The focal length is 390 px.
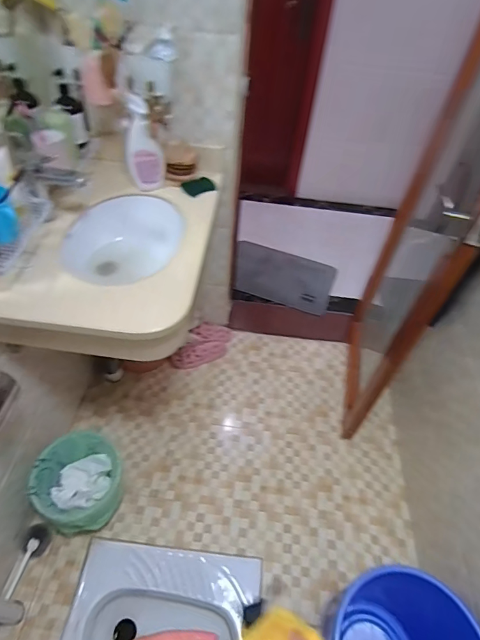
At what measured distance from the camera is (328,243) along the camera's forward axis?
201.3 cm

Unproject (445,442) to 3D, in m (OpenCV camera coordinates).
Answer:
(0.620, 0.368, 1.178)

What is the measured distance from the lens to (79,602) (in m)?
1.136

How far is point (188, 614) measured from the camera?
1.171 metres

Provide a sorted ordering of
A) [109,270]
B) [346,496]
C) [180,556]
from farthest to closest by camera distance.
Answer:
[346,496] → [180,556] → [109,270]

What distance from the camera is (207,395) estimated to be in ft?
5.316

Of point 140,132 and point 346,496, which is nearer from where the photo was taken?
point 140,132

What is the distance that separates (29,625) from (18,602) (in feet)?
0.219

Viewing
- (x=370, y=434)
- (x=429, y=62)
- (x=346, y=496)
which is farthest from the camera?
(x=429, y=62)

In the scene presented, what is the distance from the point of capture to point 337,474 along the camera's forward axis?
4.686ft

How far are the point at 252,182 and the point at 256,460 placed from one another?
1714 millimetres

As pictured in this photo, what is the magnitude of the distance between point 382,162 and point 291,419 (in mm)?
1512

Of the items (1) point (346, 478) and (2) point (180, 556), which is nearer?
(2) point (180, 556)

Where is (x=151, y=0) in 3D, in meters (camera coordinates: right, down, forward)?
(-0.197, -0.712, 0.872)

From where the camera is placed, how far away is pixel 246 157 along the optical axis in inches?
92.25

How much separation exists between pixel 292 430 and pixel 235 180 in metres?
0.962

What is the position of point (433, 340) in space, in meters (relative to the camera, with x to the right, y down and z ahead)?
(0.624, 0.067, 1.258)

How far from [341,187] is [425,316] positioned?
1.537m

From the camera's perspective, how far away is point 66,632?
109.0cm

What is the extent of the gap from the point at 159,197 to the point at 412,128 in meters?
1.590

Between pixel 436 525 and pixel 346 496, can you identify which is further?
pixel 346 496

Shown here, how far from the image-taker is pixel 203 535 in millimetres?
1295

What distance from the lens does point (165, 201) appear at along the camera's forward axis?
112.1 centimetres
